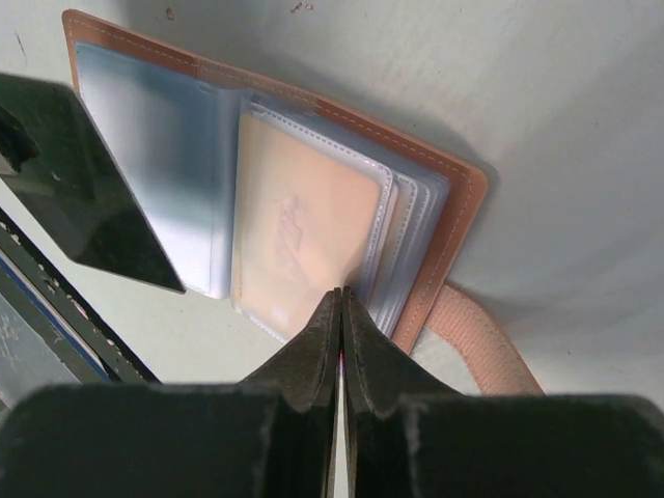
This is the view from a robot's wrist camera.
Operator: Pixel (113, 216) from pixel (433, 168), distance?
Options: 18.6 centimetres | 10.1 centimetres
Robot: 10.1 centimetres
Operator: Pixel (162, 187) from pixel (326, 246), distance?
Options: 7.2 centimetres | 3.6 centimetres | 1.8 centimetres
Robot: 7.2 centimetres
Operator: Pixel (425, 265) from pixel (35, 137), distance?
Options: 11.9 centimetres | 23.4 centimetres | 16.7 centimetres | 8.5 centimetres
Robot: 11.9 centimetres
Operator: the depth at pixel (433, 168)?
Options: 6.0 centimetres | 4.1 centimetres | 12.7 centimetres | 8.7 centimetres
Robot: 12.7 centimetres
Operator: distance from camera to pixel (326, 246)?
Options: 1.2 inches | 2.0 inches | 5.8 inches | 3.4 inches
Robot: 5.8 inches
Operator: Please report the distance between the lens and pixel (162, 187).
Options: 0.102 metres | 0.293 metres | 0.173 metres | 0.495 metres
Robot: 0.173 metres
